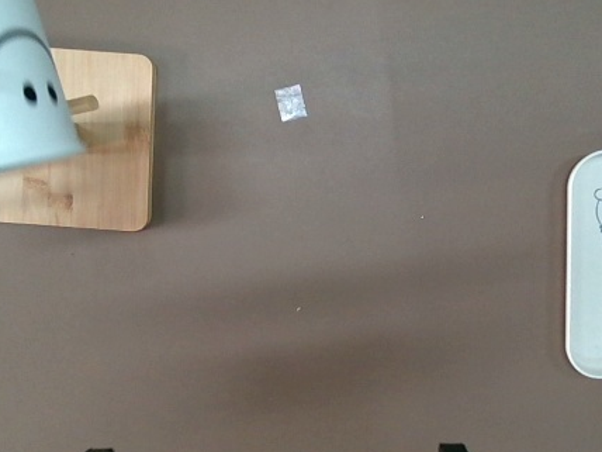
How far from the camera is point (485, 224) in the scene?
1.679ft

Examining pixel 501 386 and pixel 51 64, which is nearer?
pixel 51 64

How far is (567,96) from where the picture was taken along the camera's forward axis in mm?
501

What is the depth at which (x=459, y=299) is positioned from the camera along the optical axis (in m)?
0.52

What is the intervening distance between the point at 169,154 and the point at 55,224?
0.13 m

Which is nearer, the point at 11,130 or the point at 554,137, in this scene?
the point at 11,130

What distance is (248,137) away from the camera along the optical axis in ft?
1.68

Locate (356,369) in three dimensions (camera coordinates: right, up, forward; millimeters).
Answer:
(54, -141, 526)

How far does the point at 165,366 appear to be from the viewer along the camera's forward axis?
530mm

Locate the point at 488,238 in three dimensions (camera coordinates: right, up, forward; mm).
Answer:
(178, -12, 513)

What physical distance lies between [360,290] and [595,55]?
0.31 metres

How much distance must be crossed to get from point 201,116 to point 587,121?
1.172 ft

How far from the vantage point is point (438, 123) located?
1.658 ft

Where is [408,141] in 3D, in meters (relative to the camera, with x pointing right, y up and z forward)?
(0.100, 0.078, 0.507)

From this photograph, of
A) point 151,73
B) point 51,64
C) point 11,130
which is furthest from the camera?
point 151,73

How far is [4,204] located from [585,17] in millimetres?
563

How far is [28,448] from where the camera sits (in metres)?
0.54

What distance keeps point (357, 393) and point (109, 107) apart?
358 millimetres

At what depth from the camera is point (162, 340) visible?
0.53 meters

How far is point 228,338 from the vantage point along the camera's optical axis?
527 millimetres

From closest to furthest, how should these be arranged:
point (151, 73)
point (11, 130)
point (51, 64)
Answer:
point (11, 130), point (51, 64), point (151, 73)

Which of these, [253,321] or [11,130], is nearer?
[11,130]

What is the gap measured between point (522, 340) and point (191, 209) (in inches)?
13.48
